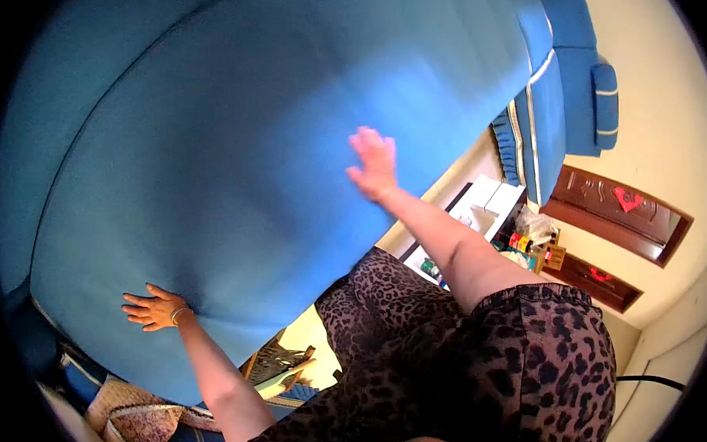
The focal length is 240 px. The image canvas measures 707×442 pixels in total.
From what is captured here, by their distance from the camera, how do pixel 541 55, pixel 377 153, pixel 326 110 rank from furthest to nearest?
pixel 541 55 > pixel 377 153 > pixel 326 110

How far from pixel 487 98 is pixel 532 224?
2.713 feet

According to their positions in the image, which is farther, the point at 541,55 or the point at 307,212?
the point at 541,55

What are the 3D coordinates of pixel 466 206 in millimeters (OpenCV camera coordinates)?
(660, -77, 1298)

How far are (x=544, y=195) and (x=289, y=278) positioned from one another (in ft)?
6.018

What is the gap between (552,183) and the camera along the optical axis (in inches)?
57.37

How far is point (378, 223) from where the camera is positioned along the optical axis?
1.884 ft

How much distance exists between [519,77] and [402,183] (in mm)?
831

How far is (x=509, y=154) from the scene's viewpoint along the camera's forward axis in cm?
140.3

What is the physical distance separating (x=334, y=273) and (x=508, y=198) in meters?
1.100

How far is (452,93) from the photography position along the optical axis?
22.94 inches

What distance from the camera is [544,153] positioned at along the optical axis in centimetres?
118.5

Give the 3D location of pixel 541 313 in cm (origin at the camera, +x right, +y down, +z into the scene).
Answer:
(15.1, 7.9, 14.1)

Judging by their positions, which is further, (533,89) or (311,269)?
(533,89)

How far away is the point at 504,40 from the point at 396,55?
628 millimetres

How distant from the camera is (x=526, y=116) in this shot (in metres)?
1.058

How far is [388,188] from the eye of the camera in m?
0.516

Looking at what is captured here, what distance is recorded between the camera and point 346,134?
48.2 centimetres

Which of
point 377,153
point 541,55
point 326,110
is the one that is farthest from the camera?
point 541,55

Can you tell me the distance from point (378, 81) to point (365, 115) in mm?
89

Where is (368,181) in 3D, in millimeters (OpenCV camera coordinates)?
(32, -84, 514)

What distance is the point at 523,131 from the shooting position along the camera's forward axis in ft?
3.826
